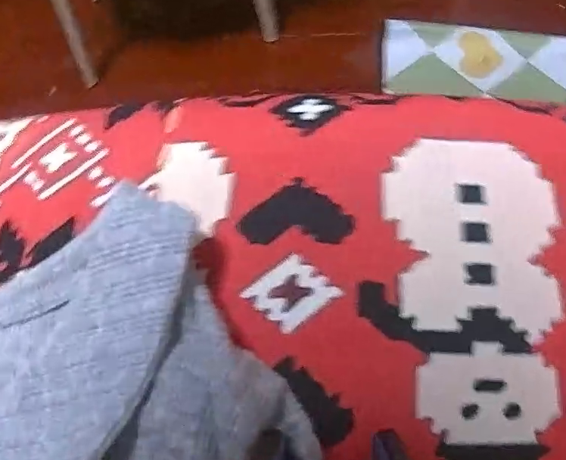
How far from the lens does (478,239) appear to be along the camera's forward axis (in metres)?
0.199

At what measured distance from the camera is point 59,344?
0.601 feet

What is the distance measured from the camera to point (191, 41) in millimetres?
1047

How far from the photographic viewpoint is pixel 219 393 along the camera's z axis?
6.72 inches

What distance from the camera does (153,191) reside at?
0.750 feet

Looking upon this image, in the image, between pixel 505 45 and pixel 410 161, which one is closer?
pixel 410 161

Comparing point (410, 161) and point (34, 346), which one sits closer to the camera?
point (34, 346)

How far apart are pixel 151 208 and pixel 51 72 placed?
3.414 ft

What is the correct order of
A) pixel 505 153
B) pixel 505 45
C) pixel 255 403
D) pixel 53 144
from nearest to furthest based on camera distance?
pixel 255 403 < pixel 505 153 < pixel 53 144 < pixel 505 45

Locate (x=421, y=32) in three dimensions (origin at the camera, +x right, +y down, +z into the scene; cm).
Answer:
(24.5, -36.8, 97.1)

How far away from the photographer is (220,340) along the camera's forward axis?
0.592 feet

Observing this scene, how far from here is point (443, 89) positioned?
89.8 cm

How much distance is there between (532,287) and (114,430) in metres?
0.151

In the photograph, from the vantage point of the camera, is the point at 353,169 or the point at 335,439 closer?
the point at 335,439

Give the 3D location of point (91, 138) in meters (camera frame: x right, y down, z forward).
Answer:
(-0.088, -0.044, 0.249)

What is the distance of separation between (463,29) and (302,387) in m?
0.959

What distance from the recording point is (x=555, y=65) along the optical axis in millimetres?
914

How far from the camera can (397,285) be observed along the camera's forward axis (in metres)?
0.193

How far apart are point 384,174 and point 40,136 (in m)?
0.163

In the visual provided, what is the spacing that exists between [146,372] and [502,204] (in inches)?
5.64

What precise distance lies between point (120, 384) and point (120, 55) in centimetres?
100.9

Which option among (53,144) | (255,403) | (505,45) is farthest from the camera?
(505,45)

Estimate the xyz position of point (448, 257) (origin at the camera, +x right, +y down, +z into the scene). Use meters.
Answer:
(0.059, 0.009, 0.196)
